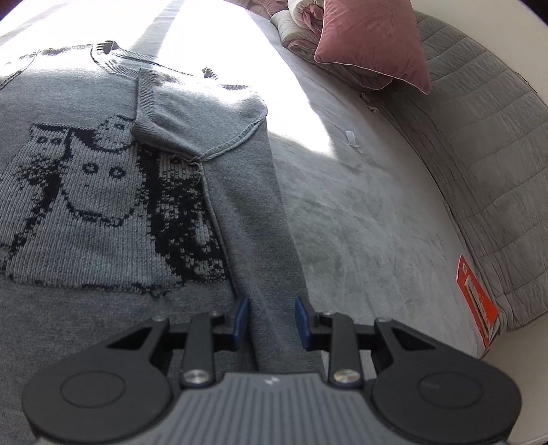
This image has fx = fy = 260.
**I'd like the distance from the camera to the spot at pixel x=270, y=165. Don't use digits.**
Twenty-four centimetres

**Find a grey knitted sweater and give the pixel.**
x=85, y=205

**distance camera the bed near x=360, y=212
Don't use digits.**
Thirty-three centimetres

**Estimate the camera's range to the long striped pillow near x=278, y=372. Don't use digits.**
Not in the image

